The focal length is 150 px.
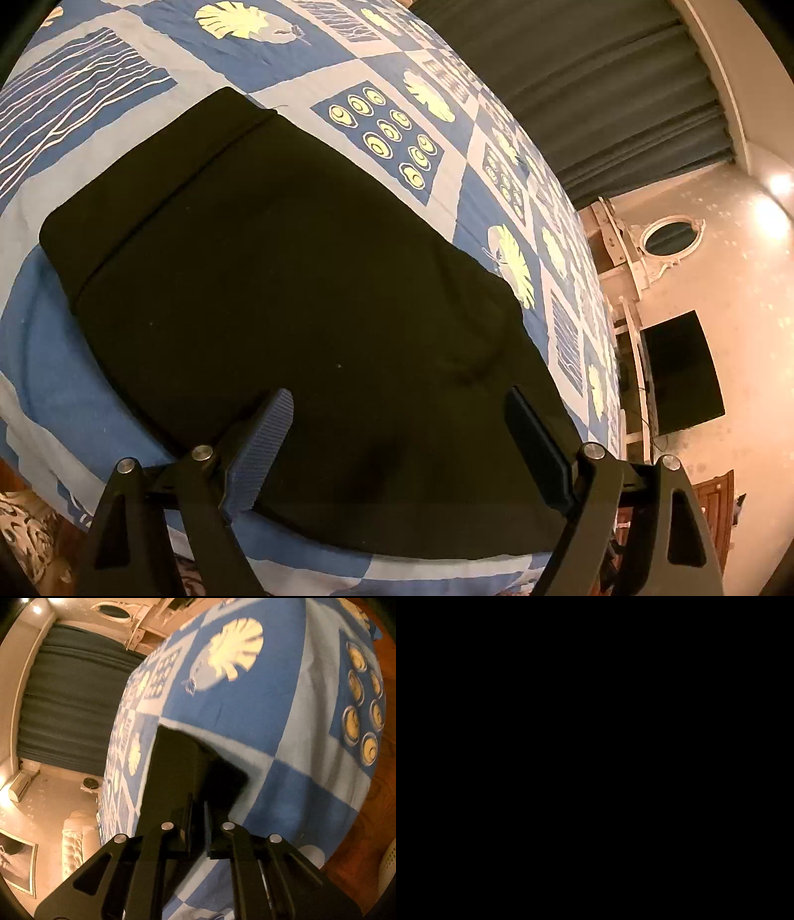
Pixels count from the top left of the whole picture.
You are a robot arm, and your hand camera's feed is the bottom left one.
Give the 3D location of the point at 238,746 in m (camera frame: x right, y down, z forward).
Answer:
(0.037, -0.011, 0.135)

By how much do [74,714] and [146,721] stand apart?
2883 mm

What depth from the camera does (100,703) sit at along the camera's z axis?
90.60 inches

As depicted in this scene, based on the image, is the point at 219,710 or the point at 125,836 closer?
the point at 125,836

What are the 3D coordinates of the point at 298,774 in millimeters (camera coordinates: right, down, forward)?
(69, 11, 89)

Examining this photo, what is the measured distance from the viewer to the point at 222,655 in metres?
0.172

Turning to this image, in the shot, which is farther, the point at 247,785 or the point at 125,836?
the point at 247,785

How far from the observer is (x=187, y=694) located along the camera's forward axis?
226 millimetres

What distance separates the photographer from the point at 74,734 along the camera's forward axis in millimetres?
2192

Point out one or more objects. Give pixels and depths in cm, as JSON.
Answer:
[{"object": "bedspread", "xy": [247, 704], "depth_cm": 13.3}]

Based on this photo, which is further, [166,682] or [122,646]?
[122,646]

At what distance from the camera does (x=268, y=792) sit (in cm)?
10.5

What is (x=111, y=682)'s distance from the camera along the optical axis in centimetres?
227.5

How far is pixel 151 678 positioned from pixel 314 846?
0.538 meters

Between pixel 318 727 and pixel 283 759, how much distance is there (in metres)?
0.036

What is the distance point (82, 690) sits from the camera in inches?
78.79

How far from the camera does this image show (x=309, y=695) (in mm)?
86

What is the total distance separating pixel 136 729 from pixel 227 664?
361 millimetres
